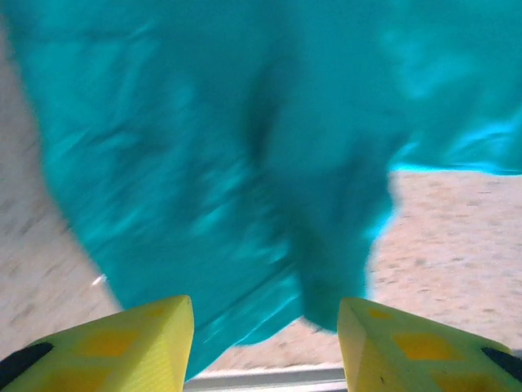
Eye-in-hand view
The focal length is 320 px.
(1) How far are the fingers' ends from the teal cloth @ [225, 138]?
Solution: 7.9 cm
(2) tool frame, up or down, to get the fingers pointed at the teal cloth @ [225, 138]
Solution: up
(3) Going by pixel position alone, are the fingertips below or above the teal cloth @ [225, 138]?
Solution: below
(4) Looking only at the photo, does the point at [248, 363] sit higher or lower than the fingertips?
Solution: lower
